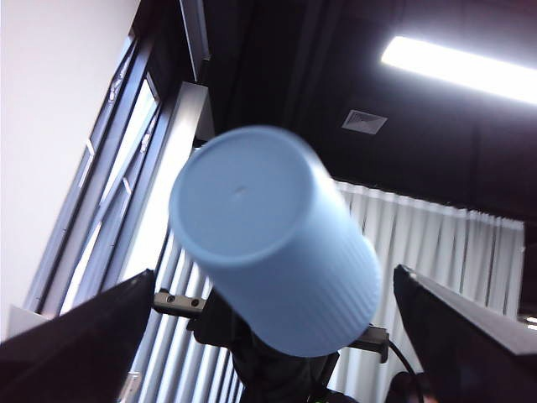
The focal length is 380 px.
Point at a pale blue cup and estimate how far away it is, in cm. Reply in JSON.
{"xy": [260, 214], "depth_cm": 12.0}
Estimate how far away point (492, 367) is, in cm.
8.4
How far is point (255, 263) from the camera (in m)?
0.115
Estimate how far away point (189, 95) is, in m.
3.491
